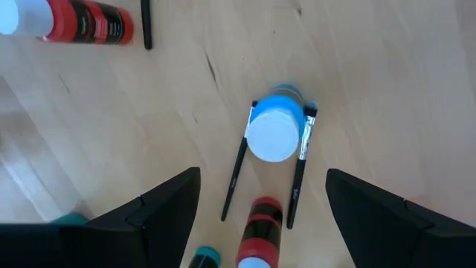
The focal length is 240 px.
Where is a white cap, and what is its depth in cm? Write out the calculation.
Position in the image: (273, 130)
Opposite edges: (273, 109), (273, 161)
Size in pixels = 161 - 109 = 52 px
True size ≈ 2.8 cm
Distance from the camera = focal length · true size / size in pixels = 240 · 2.8 / 52 = 12.9 cm
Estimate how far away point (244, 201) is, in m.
0.259
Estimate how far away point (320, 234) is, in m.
0.250
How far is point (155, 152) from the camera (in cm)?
26.4
